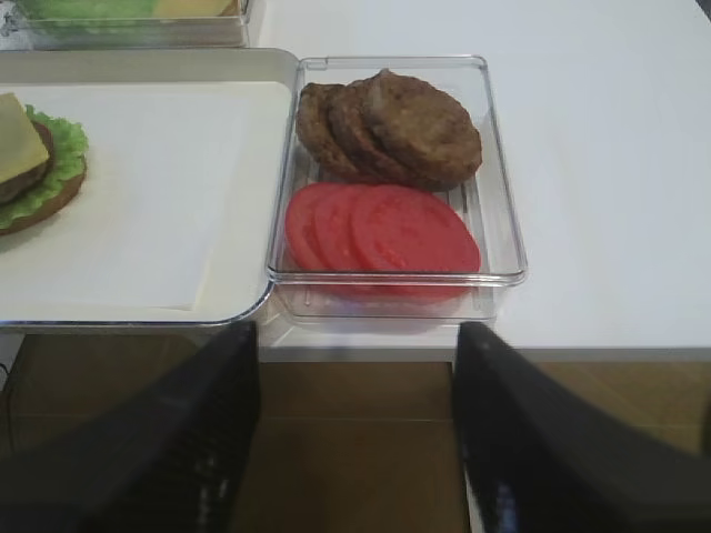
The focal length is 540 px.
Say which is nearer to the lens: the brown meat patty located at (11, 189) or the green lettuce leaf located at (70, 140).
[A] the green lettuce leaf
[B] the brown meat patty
B
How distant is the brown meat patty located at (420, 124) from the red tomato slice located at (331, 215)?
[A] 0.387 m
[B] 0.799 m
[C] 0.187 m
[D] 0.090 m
D
